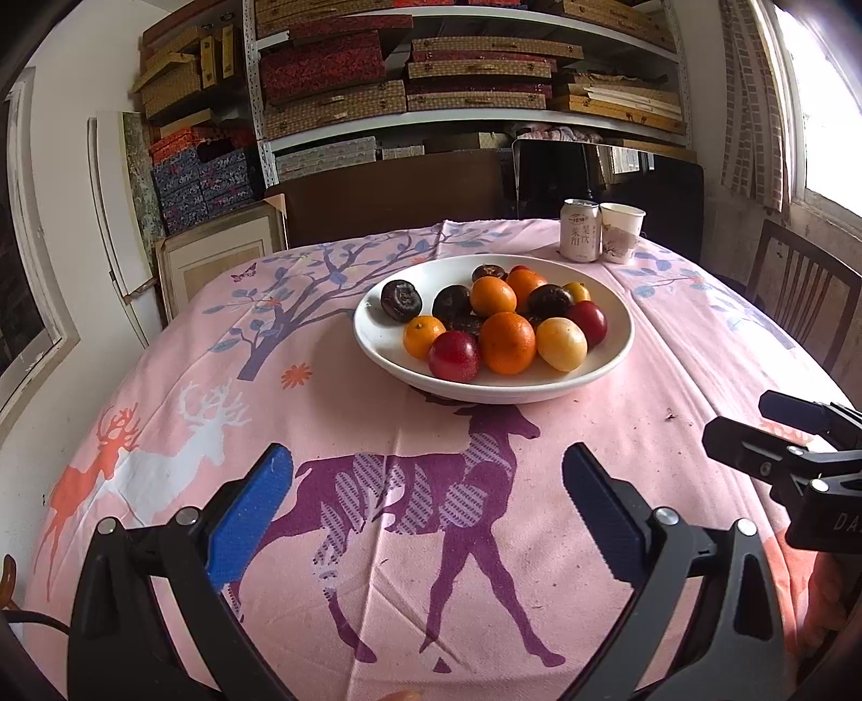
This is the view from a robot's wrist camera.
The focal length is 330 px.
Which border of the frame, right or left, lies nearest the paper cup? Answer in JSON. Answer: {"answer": "right"}
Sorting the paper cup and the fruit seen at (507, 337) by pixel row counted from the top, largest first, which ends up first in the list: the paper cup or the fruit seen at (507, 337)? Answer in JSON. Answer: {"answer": "the fruit"}
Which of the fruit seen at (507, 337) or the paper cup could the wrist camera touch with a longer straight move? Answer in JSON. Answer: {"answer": "the paper cup"}
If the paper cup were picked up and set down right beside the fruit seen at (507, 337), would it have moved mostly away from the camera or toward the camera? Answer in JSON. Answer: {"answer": "toward the camera"}
